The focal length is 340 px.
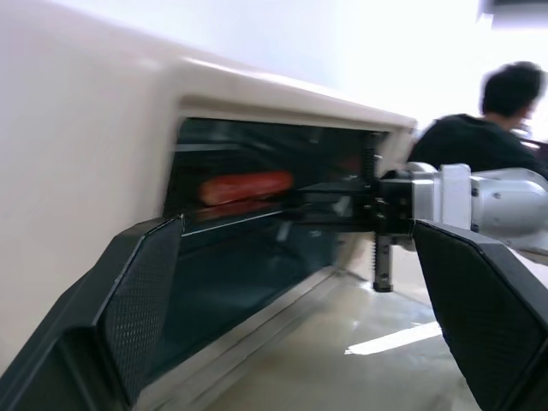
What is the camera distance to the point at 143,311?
72mm

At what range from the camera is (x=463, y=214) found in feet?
0.716

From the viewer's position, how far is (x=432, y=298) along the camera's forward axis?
90 mm

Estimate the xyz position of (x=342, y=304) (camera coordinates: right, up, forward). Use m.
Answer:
(0.077, -0.110, 0.379)

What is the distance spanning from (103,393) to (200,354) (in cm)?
20.0

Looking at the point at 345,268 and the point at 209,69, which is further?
the point at 345,268

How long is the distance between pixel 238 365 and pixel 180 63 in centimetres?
22.3

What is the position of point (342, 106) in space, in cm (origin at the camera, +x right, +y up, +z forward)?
(4.2, 6.2, 20.8)

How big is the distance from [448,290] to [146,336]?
0.233ft

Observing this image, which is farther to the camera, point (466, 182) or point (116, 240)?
point (466, 182)

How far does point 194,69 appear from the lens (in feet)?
0.397

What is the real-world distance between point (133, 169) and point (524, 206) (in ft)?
0.800

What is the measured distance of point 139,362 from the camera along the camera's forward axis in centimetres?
7.1

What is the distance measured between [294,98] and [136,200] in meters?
0.096

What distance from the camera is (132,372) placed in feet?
0.222

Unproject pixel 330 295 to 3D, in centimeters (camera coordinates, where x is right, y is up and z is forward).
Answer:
(6.4, -10.2, 38.6)

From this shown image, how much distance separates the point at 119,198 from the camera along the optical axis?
0.379 ft

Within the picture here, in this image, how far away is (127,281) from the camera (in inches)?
2.55

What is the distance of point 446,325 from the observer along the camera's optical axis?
81 millimetres

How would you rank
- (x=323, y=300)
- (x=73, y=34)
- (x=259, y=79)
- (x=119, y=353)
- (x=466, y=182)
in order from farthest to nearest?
(x=323, y=300) > (x=466, y=182) > (x=259, y=79) > (x=73, y=34) > (x=119, y=353)

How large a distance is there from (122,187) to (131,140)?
0.053 feet

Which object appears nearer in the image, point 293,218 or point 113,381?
point 113,381

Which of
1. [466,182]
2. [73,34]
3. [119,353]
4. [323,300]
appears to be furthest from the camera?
[323,300]
